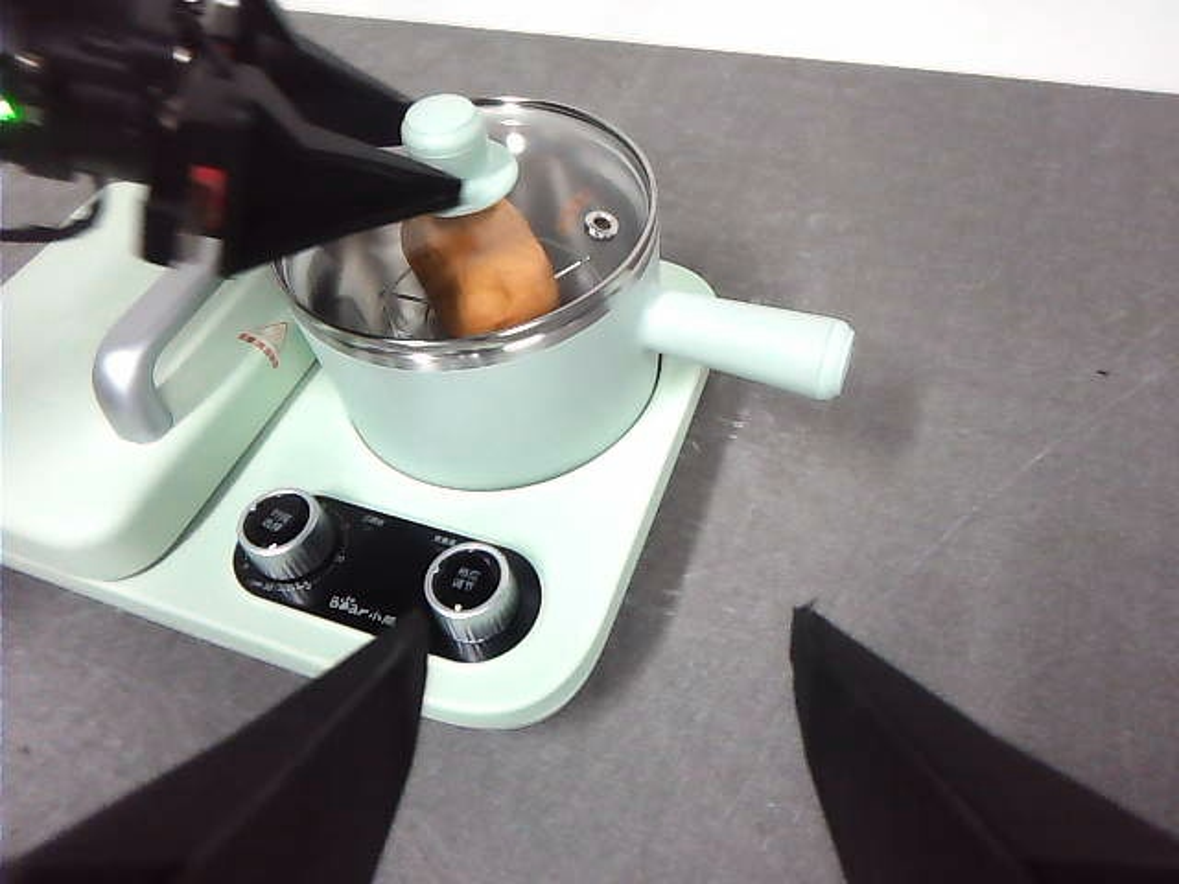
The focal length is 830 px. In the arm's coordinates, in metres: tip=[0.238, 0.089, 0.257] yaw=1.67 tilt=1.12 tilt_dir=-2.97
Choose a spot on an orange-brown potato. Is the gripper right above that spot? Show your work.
Orange-brown potato: at (483, 267)
Where the gripper would land: below the picture
Offset right in the picture: about -0.062 m
Offset up in the picture: about 0.214 m
Picture right, in the arm's axes = (cos(yaw), sin(yaw)) = (cos(1.67), sin(1.67)) = (-0.099, 0.995)
Picture up, in the arm's axes = (-sin(yaw), cos(yaw)) = (-0.995, -0.099)
Move = offset right * picture right + offset up * picture up = -0.062 * (-0.099, 0.995) + 0.214 * (-0.995, -0.099) = (-0.207, -0.083) m
New position = tip + move = (0.238, 0.089) + (-0.207, -0.083) = (0.031, 0.006) m
Distance to move = sqrt((-0.207)^2 + (-0.083)^2) = 0.223 m
Lined up (within 0.02 m)? 0.223 >= 0.02, so no
